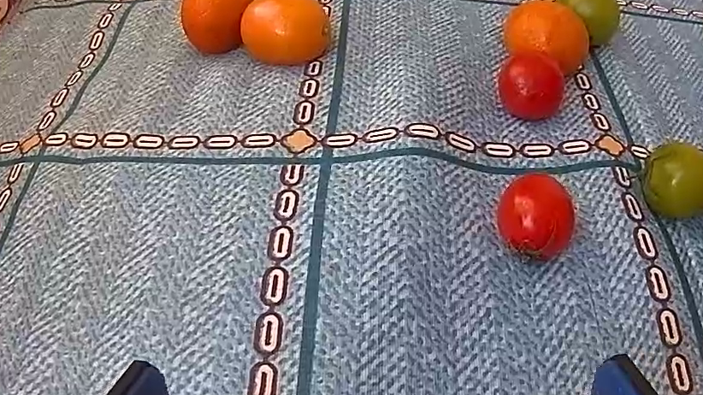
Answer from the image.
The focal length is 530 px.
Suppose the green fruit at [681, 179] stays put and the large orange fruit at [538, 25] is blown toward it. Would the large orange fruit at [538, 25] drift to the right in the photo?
Yes
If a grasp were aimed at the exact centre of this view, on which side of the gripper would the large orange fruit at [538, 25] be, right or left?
Right
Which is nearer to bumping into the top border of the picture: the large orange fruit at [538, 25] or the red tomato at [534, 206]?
The large orange fruit
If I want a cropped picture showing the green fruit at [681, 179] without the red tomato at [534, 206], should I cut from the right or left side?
Left
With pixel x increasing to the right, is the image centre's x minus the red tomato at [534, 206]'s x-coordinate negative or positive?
Negative
